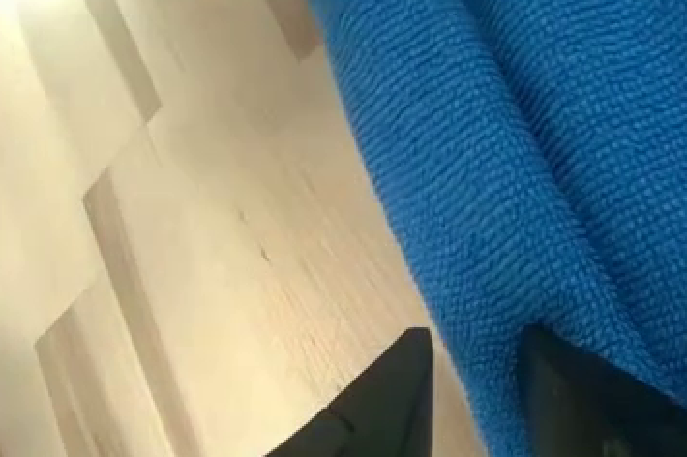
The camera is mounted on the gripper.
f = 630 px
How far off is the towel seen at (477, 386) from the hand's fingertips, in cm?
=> 0.7 cm
